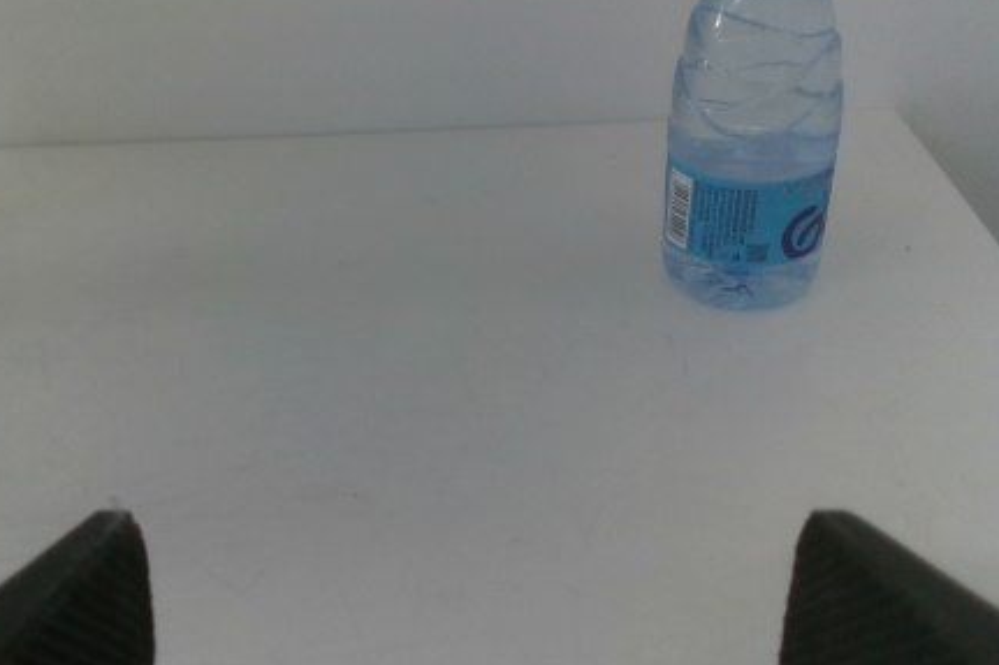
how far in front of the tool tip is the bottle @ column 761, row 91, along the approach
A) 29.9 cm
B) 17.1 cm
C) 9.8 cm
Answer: A
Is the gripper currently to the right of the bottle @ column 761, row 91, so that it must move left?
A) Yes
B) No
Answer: B
